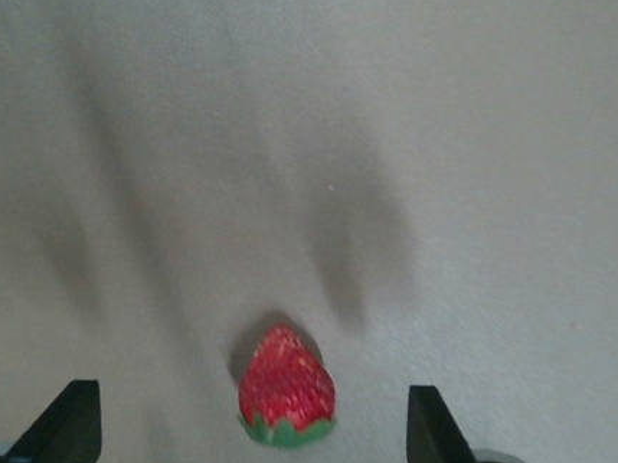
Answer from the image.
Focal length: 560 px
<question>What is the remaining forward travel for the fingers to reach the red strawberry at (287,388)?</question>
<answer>1.4 centimeters</answer>
